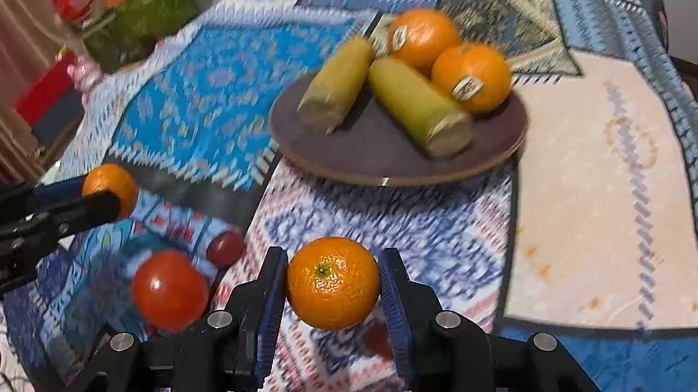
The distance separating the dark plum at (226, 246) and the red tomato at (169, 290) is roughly 1.8in.
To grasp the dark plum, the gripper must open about 0.8in.
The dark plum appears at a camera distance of 7.8in.
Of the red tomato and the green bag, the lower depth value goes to the red tomato.
